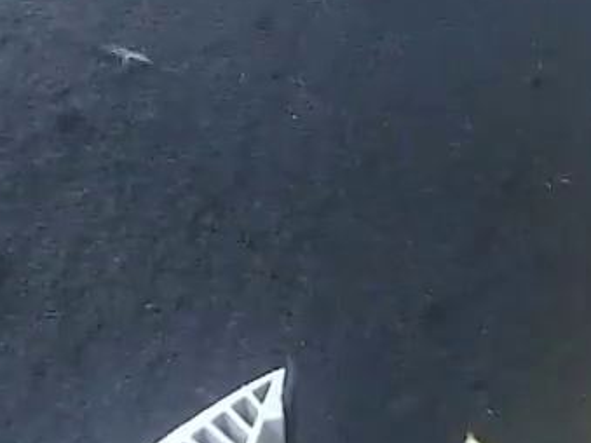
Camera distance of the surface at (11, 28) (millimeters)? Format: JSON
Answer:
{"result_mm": 291}
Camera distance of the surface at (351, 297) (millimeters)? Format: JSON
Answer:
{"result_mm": 224}
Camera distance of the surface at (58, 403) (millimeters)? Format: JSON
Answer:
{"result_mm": 205}
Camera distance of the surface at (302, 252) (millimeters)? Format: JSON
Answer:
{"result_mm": 234}
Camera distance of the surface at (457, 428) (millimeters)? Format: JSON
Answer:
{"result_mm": 200}
